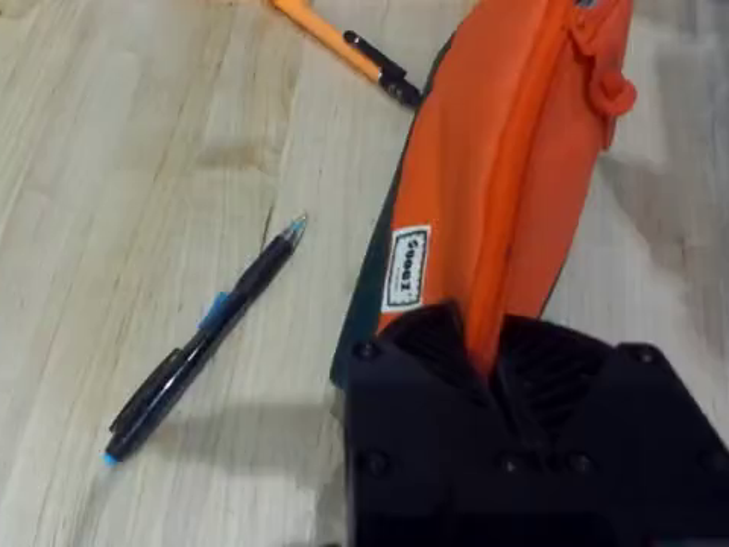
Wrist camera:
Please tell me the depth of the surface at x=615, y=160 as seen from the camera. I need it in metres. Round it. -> Its depth is about 0.30 m.
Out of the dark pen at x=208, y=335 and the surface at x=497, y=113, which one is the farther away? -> Looks like the dark pen at x=208, y=335.
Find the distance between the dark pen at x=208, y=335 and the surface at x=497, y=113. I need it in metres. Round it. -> approx 0.16 m
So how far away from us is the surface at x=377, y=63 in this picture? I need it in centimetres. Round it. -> Around 31 cm.
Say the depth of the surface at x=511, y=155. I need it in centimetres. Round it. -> Roughly 19 cm from the viewpoint.
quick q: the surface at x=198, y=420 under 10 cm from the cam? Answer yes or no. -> No.
